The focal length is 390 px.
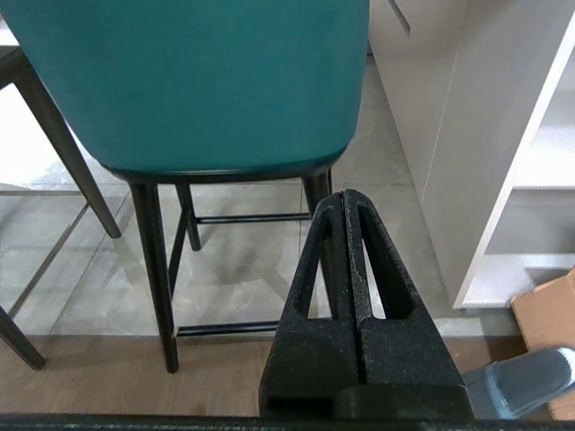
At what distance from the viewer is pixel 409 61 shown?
1.225 metres

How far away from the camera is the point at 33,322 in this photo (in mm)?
1017

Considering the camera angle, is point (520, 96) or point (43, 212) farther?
point (43, 212)

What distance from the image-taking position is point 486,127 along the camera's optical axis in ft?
2.176

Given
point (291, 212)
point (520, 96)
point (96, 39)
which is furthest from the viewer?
point (291, 212)

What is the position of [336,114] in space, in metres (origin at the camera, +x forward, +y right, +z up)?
(0.472, 0.063, 0.125)

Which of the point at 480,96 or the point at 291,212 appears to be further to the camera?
the point at 291,212

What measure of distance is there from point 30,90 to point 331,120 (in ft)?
2.454

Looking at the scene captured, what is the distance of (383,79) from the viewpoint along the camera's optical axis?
68.01 inches

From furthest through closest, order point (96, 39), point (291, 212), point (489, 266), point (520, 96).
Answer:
point (291, 212) → point (489, 266) → point (520, 96) → point (96, 39)

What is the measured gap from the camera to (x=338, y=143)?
20.30 inches

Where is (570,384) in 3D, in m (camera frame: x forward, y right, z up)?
(0.612, 0.480, -0.287)

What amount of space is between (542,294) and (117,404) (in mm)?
934

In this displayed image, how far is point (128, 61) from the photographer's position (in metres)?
0.392

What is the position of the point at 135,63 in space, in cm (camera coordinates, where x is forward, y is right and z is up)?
(39.4, -15.0, 15.2)

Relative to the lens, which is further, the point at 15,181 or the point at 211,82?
the point at 15,181

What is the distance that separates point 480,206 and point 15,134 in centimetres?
192.7

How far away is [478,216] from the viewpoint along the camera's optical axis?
27.75 inches

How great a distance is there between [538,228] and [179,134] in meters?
0.971

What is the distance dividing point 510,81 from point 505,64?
0.106 ft

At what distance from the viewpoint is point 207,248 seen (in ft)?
3.878

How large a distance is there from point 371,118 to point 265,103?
54.22 inches

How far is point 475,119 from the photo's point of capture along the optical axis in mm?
711
